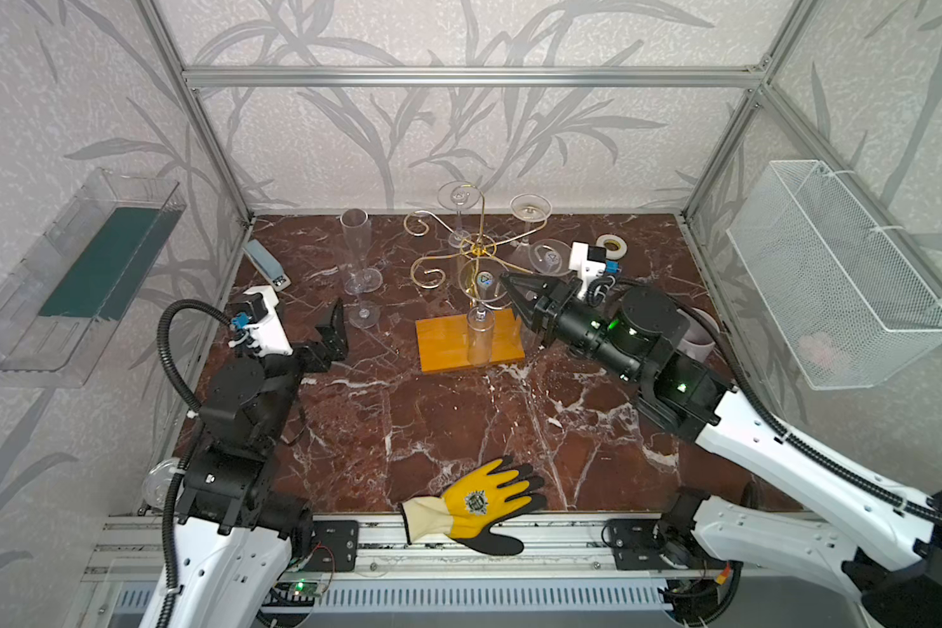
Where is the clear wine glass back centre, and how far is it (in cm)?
(459, 197), 78.8 cm
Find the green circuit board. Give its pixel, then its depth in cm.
(309, 588), 71.4 cm
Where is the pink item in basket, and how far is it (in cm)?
(812, 347), 75.3 cm
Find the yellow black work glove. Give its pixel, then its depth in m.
(503, 489), 0.790 m
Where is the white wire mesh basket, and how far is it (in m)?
(852, 307), 0.637 m
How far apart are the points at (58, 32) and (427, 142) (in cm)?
68.4
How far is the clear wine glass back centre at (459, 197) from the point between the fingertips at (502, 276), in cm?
20.0
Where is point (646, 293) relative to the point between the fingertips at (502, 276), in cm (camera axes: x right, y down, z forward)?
14.1, 1.2, -13.8
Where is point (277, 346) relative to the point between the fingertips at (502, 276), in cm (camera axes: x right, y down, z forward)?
-28.7, 8.3, -6.1
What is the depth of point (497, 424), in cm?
88.7
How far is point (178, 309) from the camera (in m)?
0.48
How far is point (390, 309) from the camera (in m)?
1.05
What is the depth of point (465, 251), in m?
0.74
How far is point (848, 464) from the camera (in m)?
0.44
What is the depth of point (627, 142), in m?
1.13
